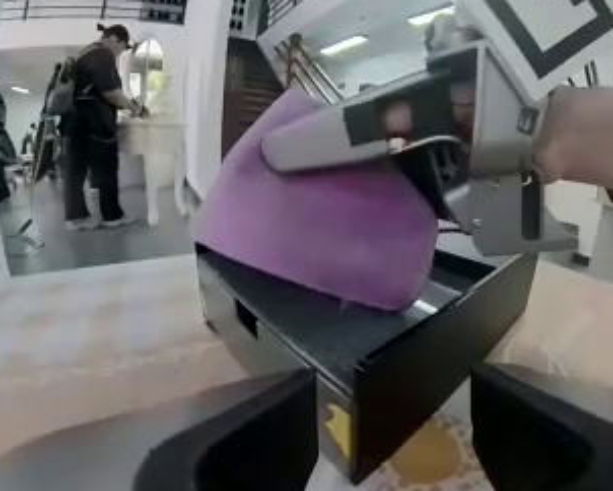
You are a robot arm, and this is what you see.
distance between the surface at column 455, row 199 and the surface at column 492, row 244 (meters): 0.032
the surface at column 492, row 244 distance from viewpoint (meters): 0.142
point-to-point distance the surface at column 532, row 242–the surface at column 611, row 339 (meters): 0.193
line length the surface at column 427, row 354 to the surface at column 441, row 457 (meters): 0.063
